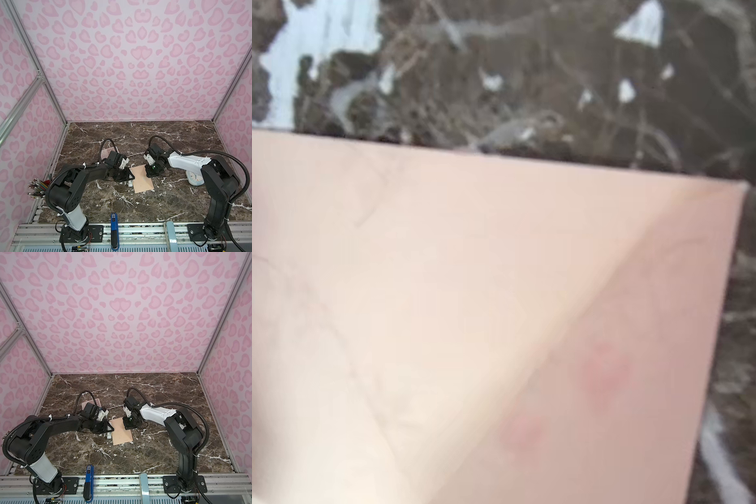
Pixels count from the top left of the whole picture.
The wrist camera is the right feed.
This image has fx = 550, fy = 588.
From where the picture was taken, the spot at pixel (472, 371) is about 10.4 cm away.
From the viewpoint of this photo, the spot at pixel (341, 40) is 11.2 cm away.
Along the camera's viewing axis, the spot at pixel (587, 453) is 9.6 cm out.
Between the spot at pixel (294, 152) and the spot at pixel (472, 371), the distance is 5.5 cm.
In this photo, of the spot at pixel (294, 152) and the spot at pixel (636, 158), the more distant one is the spot at pixel (294, 152).
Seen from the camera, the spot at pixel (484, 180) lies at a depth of 10.2 cm.
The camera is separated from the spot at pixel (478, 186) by 10.3 cm.
